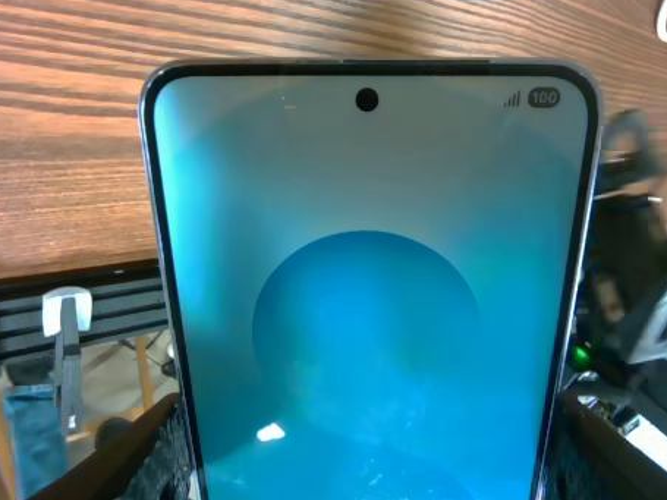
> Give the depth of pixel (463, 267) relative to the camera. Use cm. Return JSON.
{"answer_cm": 7.7}
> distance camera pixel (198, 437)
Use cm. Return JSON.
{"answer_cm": 8.9}
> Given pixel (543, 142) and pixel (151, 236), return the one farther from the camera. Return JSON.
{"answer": "pixel (151, 236)"}
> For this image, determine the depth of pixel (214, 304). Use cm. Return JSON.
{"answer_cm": 8.1}
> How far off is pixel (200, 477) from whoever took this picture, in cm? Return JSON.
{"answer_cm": 9.2}
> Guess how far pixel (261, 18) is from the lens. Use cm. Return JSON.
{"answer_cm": 26.6}
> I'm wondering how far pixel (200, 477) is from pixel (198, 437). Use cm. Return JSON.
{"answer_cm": 0.9}
